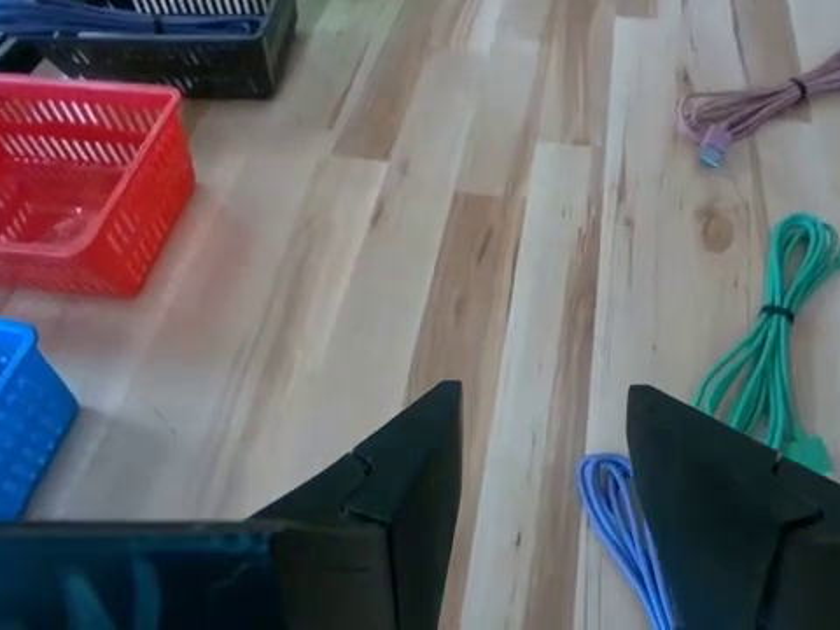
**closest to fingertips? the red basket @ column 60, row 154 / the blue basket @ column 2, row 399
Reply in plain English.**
Closest is the blue basket.

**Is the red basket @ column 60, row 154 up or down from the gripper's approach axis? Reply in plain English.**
Move up.

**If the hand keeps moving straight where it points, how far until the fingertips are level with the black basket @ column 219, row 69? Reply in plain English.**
Roughly 295 mm ahead of the tips.

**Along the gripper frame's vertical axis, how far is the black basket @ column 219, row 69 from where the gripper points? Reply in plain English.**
Go 84 mm up.

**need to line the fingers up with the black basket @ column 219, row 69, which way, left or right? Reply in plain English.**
Easy: left.

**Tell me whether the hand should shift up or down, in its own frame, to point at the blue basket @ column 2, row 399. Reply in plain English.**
Go down.

